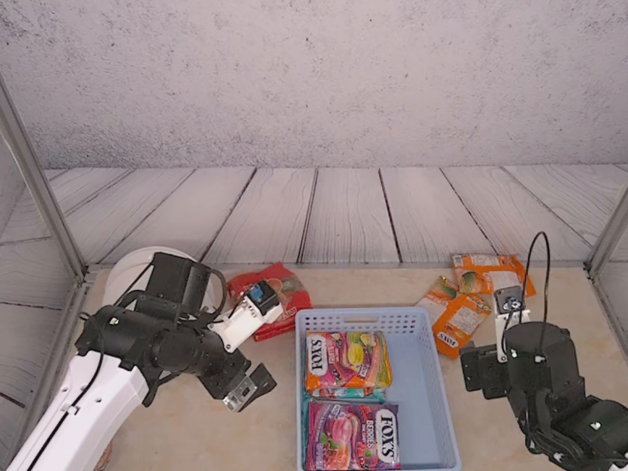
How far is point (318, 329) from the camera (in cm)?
106.7
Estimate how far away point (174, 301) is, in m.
0.582
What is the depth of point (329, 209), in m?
1.144
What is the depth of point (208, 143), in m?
1.037
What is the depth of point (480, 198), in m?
1.138
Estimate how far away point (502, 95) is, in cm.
96.8
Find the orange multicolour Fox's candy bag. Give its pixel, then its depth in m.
(337, 363), 1.017 m
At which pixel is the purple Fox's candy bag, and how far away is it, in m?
(340, 437), 0.883 m
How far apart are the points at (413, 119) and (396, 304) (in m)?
0.386
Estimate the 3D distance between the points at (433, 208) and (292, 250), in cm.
32.3
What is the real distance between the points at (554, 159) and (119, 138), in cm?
83.8
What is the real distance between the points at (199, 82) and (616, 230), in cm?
89.9
